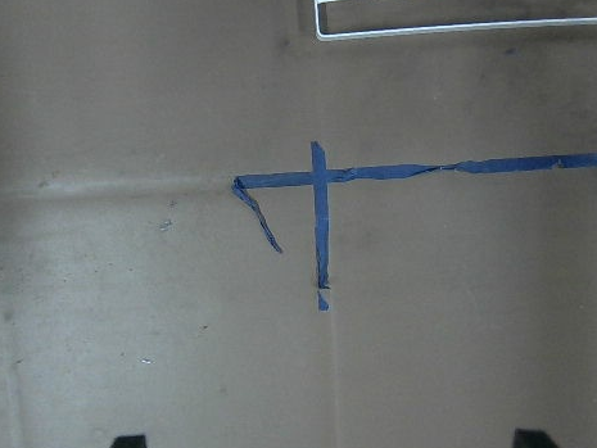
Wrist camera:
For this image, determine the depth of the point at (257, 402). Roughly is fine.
around 465 millimetres
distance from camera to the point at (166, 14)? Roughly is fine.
around 431 millimetres
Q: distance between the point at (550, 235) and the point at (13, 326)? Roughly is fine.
around 416 millimetres
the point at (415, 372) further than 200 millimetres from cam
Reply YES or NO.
YES
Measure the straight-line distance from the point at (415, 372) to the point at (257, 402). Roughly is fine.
around 125 millimetres
